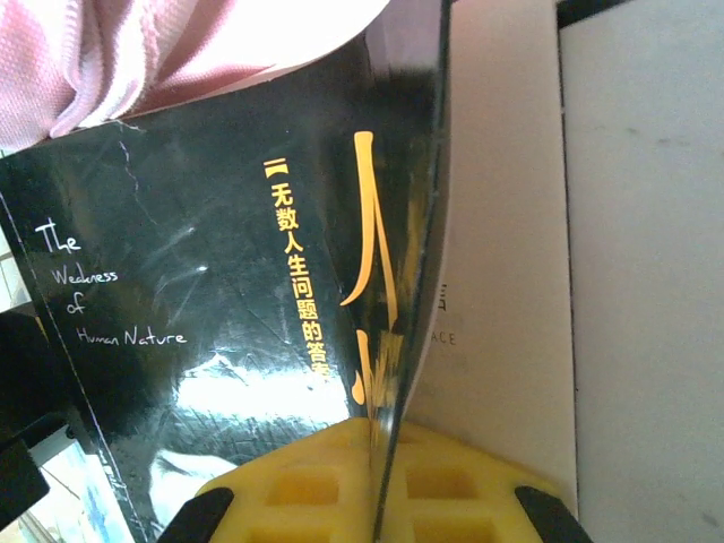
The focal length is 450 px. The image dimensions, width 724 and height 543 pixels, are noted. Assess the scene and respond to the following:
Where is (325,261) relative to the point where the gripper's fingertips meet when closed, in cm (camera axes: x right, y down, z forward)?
(-1.0, -3.8, 0.4)

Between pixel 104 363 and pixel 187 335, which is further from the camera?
pixel 104 363

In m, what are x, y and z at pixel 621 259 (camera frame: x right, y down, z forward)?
(0.040, -0.003, 0.069)

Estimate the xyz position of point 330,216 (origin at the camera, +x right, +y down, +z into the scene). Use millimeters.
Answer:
(-6, -12, 93)

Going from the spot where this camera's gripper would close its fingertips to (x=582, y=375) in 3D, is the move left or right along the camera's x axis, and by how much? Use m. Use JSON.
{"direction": "right", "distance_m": 0.036}

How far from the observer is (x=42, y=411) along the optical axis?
173 mm

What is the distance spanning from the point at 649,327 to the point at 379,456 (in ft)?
0.153

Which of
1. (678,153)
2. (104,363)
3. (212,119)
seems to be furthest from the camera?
(104,363)

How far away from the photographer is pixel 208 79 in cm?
11.1

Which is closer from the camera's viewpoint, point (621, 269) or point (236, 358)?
point (621, 269)

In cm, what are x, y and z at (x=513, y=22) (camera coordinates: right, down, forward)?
(2.4, -4.0, 7.0)

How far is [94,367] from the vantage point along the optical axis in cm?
15.6

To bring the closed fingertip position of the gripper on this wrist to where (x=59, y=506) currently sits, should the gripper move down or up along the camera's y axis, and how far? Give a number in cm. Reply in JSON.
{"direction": "down", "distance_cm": 17.8}

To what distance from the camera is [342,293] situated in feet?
0.319

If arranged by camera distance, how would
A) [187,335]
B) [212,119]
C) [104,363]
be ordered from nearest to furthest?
[212,119]
[187,335]
[104,363]

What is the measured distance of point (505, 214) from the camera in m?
0.079

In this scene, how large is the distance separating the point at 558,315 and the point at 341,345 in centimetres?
4.6

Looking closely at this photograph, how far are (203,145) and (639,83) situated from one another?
0.284ft

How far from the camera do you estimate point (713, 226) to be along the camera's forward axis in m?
0.061

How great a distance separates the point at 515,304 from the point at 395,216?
0.090 feet

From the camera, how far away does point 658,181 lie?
0.208 ft

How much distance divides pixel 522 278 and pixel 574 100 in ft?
0.099

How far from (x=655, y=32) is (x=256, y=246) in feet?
0.271

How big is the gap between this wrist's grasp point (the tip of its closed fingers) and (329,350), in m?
0.022

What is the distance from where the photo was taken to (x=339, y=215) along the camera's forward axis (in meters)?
0.092

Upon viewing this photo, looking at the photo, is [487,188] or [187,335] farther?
[187,335]

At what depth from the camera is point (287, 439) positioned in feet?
0.387
